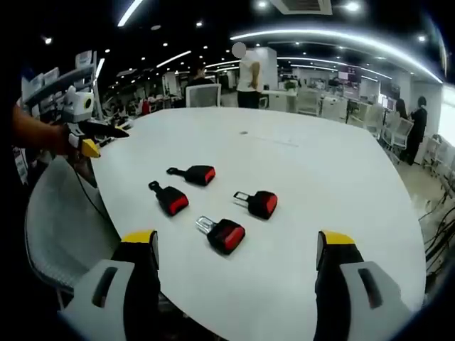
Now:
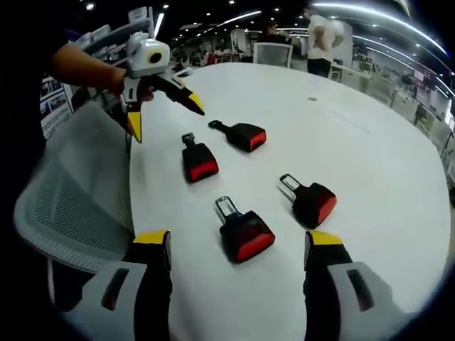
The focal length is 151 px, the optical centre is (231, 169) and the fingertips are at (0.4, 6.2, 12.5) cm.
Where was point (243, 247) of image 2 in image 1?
[227, 241]
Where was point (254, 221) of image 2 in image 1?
[227, 223]
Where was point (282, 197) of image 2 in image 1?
[239, 207]
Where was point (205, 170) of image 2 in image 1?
[180, 204]
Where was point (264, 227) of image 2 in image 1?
[235, 224]
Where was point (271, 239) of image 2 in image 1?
[242, 230]
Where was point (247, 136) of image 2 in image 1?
[202, 173]
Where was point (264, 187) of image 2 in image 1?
[224, 204]
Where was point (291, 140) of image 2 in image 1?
[234, 169]
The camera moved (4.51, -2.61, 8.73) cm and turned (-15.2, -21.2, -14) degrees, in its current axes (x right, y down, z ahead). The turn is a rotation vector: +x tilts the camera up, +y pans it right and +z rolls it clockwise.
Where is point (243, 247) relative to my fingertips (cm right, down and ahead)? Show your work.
Same point in image 1: (227, 241)
Lens distortion: small
With the camera's turn undone = (227, 241) rotated by (15.2, 21.2, 14) degrees = (270, 202)
Disparity in y = 202 - 247 = -45 px
Pixels from centre = 202 - 169 = 33 px
Depth = (focal length * move down - pixels from centre * move ahead) / disparity = (151 * (-2.61) - 33 * 8.73) / (-45) = (-394.11 - 288.09) / (-45) = -682.2 / (-45) = 15.2 cm
Right of the camera ~ 1.3 cm
Down from the camera ~ 8.7 cm
Offset = (right, down, depth) - fingertips = (1.3, 8.7, 15.2) - (0.4, 6.2, 12.5) = (0.9, 2.5, 2.7) cm
Would the fingertips close on that exact spot? no
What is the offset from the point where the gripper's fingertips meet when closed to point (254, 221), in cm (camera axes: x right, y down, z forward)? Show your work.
Same point in image 1: (227, 223)
Lens distortion: small
With the camera's turn undone = (227, 223) rotated by (15.2, 21.2, 14) degrees = (275, 187)
Disparity in y = 187 - 221 = -34 px
Pixels from centre = 187 - 169 = 18 px
Depth = (focal length * move down - pixels from centre * move ahead) / disparity = (151 * (-2.61) - 18 * 8.73) / (-34) = (-394.11 - 157.14) / (-34) = -551.25 / (-34) = 16.2 cm
Right of the camera ~ 2.6 cm
Down from the camera ~ 5.9 cm
Offset = (right, down, depth) - fingertips = (2.6, 5.9, 16.2) - (0.4, 6.2, 12.5) = (2.2, -0.3, 3.7) cm
Would the fingertips close on that exact spot? no
